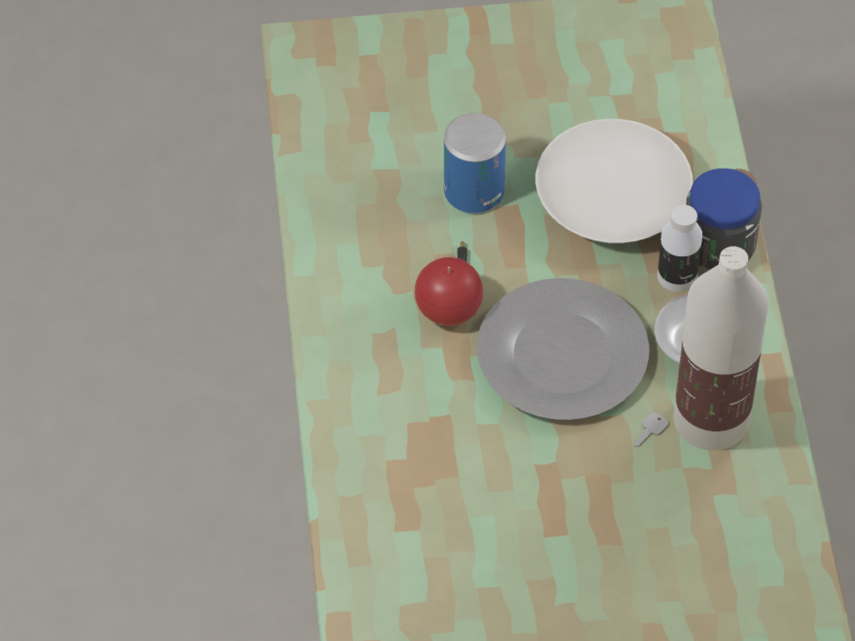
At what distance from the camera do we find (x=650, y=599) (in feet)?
10.147

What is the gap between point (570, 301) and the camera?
10.877ft

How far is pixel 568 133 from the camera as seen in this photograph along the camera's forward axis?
3429mm

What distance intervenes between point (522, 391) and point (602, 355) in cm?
11.0

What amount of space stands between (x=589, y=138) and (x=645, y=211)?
0.121 m

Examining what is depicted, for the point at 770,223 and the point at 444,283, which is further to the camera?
the point at 770,223

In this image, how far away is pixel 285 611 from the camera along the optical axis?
13.204 ft

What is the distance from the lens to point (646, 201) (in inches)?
134.15

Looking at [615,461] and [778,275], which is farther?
[778,275]

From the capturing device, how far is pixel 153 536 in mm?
4098

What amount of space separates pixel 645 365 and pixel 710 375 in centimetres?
18.2

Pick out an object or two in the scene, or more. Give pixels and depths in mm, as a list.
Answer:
- bowl [613, 180]: 3426 mm
- bottle [680, 249]: 3266 mm

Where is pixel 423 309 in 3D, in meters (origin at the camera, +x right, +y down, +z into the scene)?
(-0.004, -0.013, 3.273)

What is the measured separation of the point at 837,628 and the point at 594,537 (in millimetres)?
288

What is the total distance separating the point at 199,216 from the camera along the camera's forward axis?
14.557 ft

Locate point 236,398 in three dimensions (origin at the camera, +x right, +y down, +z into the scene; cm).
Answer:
(-28.8, 11.8, 423.7)

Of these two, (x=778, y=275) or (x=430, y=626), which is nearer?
(x=430, y=626)

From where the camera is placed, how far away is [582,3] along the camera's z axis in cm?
359.8
